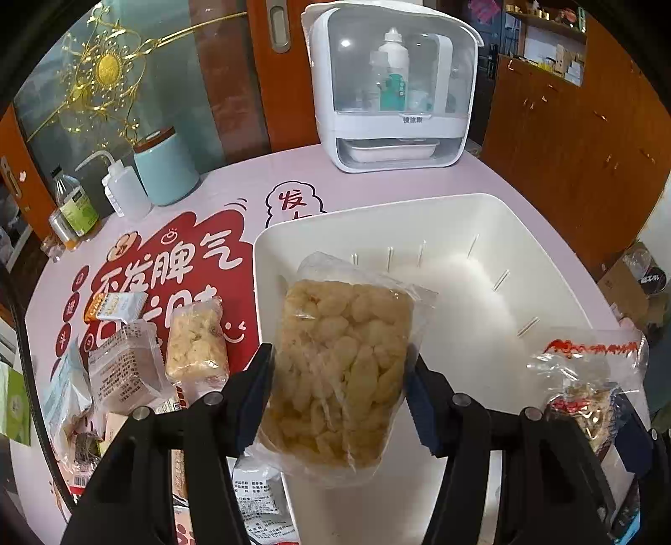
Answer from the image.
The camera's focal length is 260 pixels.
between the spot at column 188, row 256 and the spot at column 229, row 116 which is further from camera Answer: The spot at column 229, row 116
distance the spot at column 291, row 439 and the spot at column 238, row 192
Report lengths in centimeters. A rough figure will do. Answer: 41 cm
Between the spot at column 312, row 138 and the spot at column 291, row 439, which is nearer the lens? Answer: The spot at column 291, row 439
